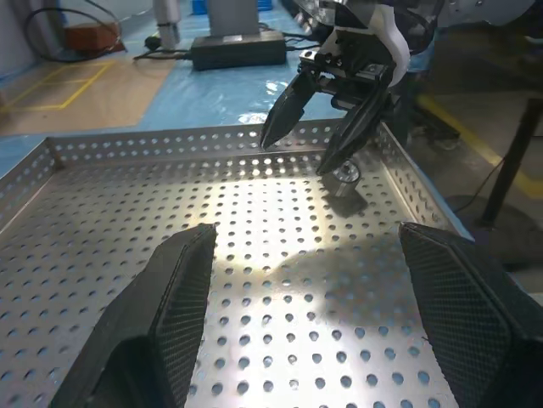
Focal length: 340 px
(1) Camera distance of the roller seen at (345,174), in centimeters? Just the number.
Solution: 32.2
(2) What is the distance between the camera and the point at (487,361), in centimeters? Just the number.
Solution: 6.4
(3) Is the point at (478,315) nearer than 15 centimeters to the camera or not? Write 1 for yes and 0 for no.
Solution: 1
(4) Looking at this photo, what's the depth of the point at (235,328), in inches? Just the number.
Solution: 8.6
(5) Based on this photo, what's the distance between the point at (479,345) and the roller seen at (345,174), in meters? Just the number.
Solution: 0.264
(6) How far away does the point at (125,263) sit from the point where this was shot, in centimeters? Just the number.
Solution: 27.4
